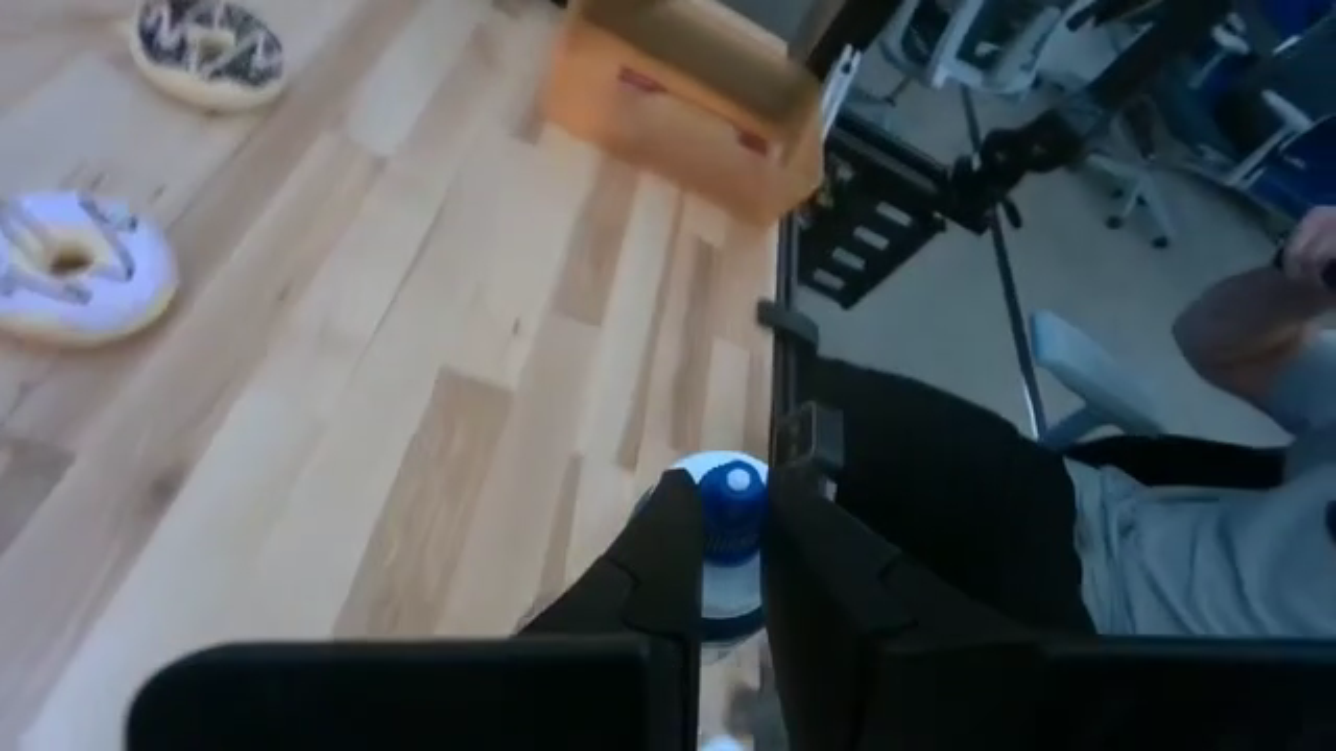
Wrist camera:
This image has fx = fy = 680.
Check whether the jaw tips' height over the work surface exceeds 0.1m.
yes
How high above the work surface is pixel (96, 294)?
0.030m
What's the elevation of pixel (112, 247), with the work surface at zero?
0.029m
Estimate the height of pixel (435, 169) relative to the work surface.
0.000m
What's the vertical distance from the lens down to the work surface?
0.367m
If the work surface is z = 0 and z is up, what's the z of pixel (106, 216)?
0.030m
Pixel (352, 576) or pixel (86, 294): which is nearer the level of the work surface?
pixel (352, 576)
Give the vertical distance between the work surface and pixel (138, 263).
0.030m
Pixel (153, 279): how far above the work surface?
0.026m
